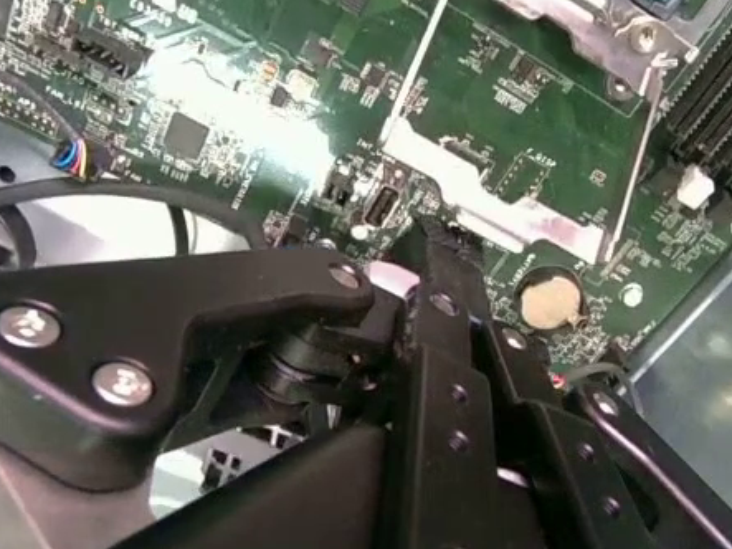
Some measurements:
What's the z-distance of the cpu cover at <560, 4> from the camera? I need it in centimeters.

17 cm.

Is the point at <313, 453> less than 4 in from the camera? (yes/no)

Yes.

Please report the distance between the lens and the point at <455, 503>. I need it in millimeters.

71 mm.

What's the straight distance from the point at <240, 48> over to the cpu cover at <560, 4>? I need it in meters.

0.08 m.

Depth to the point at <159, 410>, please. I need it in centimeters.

7 cm.

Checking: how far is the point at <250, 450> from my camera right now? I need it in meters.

0.15 m.

